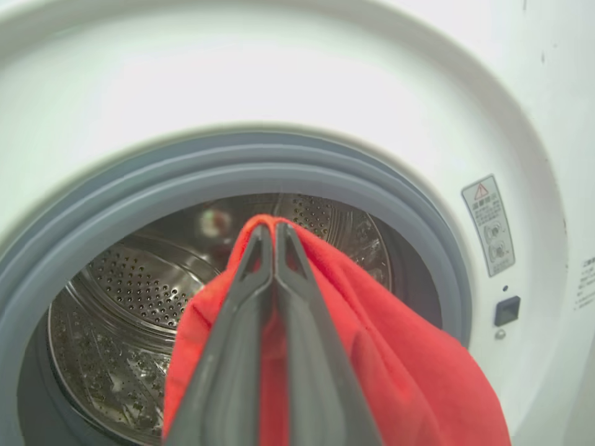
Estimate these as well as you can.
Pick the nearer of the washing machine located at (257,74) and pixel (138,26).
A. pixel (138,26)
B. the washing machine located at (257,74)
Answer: A.
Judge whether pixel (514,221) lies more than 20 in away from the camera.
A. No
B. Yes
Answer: A.
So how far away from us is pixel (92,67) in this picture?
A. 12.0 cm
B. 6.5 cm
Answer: A.
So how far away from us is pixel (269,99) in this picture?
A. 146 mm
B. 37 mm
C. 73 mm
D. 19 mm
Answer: A.
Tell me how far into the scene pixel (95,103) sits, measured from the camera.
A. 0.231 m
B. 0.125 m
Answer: B.
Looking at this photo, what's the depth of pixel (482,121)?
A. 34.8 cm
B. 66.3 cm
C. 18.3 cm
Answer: C.
